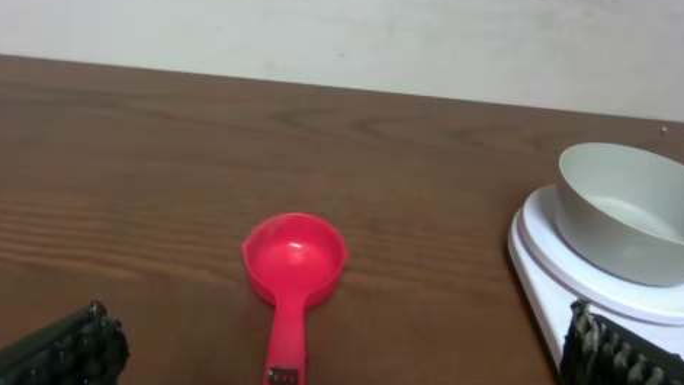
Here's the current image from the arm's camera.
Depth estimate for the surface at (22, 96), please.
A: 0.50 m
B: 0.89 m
A: 0.50 m
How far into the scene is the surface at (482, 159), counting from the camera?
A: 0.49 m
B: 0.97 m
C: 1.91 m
A: 0.49 m
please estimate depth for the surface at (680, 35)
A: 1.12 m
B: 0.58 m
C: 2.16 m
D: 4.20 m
B: 0.58 m
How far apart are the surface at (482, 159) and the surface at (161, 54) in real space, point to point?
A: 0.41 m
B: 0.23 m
A: 0.41 m
